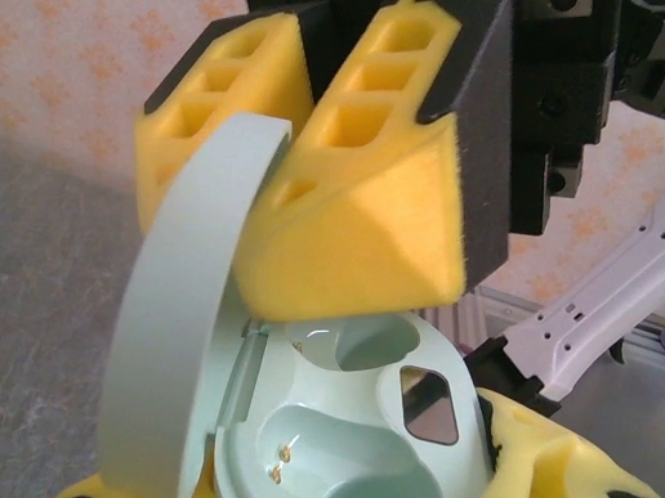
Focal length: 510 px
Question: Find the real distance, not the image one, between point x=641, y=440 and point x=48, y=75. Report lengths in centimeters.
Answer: roughly 92.5 centimeters

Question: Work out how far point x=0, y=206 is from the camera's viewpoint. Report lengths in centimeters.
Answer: roughly 64.4 centimeters

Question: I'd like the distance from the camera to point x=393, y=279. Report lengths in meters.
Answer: roughly 0.080 meters

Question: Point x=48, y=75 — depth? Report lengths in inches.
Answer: roughly 28.1 inches

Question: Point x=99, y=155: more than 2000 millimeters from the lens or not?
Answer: no

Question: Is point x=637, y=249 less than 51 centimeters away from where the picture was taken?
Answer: yes

